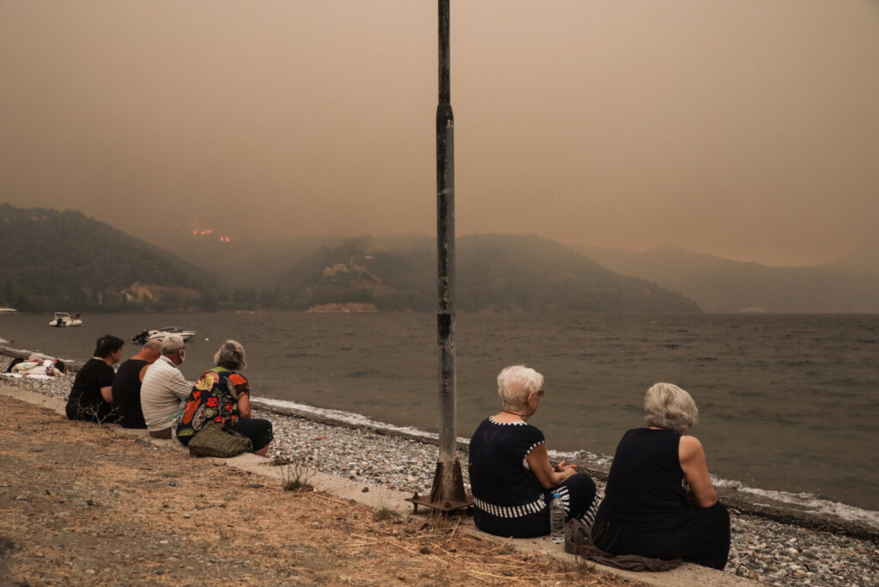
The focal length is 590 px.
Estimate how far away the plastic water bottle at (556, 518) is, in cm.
457.0
